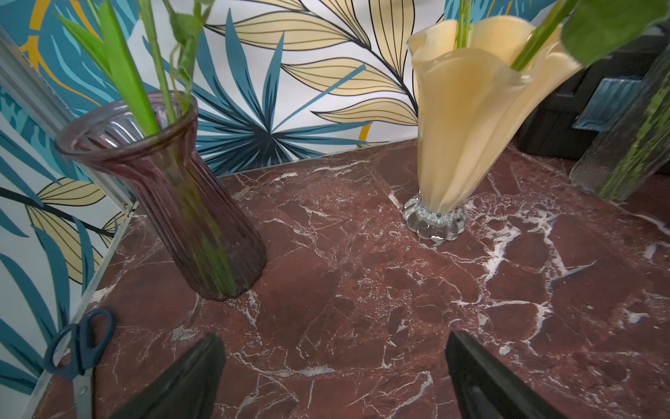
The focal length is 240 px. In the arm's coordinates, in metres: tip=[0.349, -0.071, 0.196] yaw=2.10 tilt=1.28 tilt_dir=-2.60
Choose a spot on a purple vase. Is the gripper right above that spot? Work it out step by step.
Purple vase: at (210, 237)
Spot straight below the gripper: (343, 416)
Error right in the image ≈ -0.135 m
Error up in the image ≈ 0.124 m
Image right, in the arm's axes = (cos(yaw), sin(yaw)) = (cos(2.10), sin(2.10)) = (-0.505, 0.863)
Image up, in the arm's axes = (-sin(yaw), cos(yaw)) = (-0.863, -0.505)
Move = error right * image right + error up * image up = -0.135 * (-0.505, 0.863) + 0.124 * (-0.863, -0.505) = (-0.039, -0.179) m
Goal = tip + move = (0.349, -0.071) + (-0.039, -0.179) = (0.310, -0.250) m
Distance to move = sqrt((-0.039)^2 + (-0.179)^2) = 0.183 m
Lined up (within 0.02 m)? 0.183 >= 0.02, so no
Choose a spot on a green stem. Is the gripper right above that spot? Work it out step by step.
Green stem: at (531, 44)
Spot straight below the gripper: (343, 416)
Error right in the image ≈ 0.148 m
Error up in the image ≈ 0.170 m
Image right, in the arm's axes = (cos(yaw), sin(yaw)) = (cos(2.10), sin(2.10)) = (-0.505, 0.863)
Image up, in the arm's axes = (-sin(yaw), cos(yaw)) = (-0.863, -0.505)
Move = error right * image right + error up * image up = 0.148 * (-0.505, 0.863) + 0.170 * (-0.863, -0.505) = (-0.221, 0.042) m
Goal = tip + move = (0.349, -0.071) + (-0.221, 0.042) = (0.128, -0.029) m
Distance to move = sqrt((-0.221)^2 + 0.042^2) = 0.225 m
Lined up (within 0.02 m)? 0.225 >= 0.02, so no
